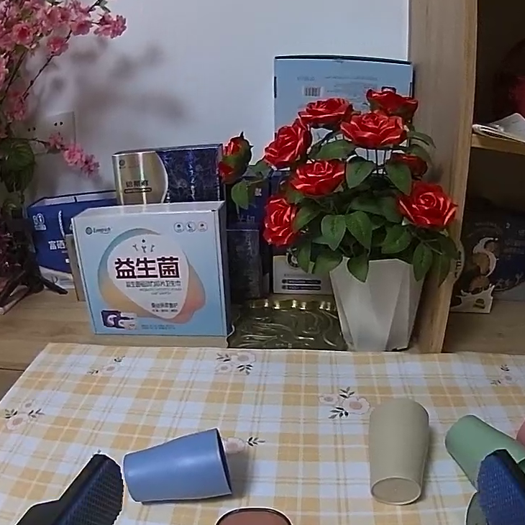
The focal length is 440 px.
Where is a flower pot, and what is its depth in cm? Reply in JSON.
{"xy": [378, 309], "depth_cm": 69.0}
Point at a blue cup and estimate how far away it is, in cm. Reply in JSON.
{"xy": [190, 465], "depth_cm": 41.5}
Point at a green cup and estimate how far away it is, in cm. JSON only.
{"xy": [470, 439], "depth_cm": 45.9}
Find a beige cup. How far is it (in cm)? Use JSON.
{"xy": [398, 426], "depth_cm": 46.4}
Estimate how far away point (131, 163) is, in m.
0.761
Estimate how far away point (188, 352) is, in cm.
70.6
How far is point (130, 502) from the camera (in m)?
0.434
